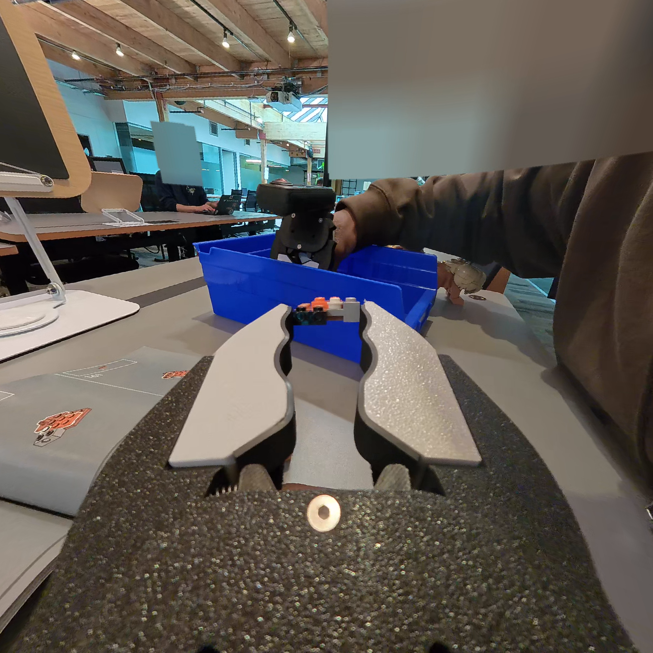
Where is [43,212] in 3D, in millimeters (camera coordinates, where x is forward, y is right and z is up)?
(1820, -1881, 756)

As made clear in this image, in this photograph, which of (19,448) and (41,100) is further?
(41,100)

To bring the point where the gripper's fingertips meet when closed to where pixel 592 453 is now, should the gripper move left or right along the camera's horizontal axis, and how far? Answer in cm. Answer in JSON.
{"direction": "right", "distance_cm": 21.8}

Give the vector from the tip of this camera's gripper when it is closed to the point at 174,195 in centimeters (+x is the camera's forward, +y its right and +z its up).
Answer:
(256.2, -150.3, 128.2)

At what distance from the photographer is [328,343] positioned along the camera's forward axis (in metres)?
0.33

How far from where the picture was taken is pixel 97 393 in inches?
7.69

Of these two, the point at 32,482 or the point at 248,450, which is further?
the point at 32,482

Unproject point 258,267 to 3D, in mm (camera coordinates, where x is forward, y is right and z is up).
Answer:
(327, -81, 70)

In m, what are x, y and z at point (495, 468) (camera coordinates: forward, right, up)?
(0.061, 0.037, -0.031)

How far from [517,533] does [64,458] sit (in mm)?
203

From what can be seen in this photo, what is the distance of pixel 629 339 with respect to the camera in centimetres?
21.0

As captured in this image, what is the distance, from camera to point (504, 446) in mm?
65

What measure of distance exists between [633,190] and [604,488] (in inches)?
9.55

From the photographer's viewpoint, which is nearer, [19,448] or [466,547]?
[466,547]

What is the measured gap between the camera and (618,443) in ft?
0.77

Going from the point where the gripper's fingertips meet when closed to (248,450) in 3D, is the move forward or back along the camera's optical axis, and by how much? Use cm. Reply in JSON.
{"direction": "back", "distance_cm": 8.0}

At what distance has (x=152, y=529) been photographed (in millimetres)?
51

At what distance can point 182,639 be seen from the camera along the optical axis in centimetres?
3.7

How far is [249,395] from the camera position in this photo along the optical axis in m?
0.08

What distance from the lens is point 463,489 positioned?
0.187 feet

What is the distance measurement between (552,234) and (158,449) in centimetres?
46.1

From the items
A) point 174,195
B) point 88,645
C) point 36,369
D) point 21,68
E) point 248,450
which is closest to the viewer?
point 88,645

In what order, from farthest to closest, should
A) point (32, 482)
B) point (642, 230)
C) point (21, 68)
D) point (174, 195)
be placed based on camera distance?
point (174, 195), point (21, 68), point (642, 230), point (32, 482)

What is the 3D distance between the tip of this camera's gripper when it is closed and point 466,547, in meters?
0.11

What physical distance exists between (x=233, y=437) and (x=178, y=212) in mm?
3074

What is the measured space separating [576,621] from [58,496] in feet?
0.68

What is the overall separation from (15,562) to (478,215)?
0.51 meters
